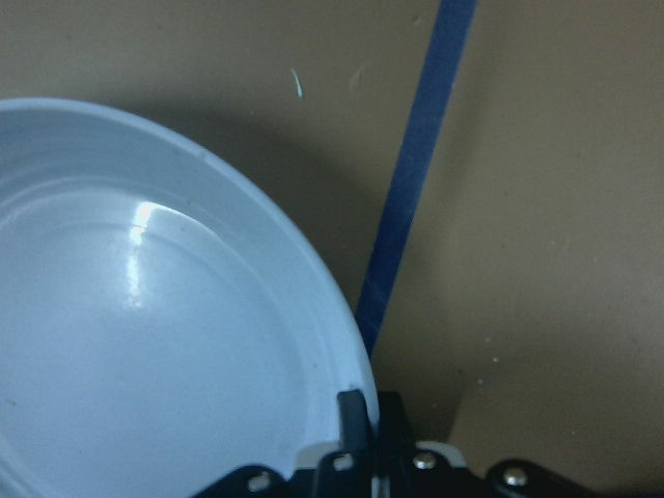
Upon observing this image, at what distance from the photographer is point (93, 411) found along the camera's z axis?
202 mm

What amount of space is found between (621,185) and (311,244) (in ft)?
0.315

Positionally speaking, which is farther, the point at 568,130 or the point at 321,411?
the point at 321,411

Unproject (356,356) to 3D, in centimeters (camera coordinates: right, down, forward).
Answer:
(0.6, 3.6, 15.6)

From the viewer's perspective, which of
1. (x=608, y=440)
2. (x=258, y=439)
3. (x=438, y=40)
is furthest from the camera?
(x=258, y=439)

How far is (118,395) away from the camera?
0.198m

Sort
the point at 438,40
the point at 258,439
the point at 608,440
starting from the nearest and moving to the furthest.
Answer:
the point at 438,40, the point at 608,440, the point at 258,439

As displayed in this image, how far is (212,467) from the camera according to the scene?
0.197m

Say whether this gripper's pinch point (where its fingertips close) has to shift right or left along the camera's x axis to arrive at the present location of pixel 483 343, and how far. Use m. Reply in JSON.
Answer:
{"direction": "right", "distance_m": 0.038}

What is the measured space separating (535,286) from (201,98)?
0.121m

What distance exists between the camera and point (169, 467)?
0.660ft

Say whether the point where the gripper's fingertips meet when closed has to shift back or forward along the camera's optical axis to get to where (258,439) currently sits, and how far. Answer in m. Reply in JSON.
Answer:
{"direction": "forward", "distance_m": 0.030}

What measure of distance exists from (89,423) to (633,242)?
21.8 centimetres

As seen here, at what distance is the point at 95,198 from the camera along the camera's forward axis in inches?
6.94

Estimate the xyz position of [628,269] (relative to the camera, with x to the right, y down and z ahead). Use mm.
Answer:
(90, 7, 148)

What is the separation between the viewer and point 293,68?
144mm

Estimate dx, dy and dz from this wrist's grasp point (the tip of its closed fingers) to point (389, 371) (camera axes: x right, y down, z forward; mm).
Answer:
(7, -16, 7)

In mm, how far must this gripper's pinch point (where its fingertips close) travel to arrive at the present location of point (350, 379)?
17

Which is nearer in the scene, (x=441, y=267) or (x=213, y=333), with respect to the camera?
(x=441, y=267)

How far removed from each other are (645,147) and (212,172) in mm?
131

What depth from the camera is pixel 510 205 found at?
0.147 meters

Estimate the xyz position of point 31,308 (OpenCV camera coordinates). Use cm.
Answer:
(-12.2, 2.5, 19.0)

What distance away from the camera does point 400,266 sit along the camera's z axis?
15.7cm

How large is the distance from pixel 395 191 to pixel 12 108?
0.414 feet

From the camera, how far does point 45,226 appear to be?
0.594 ft

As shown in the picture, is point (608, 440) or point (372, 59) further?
point (608, 440)

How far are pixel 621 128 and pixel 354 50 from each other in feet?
0.263
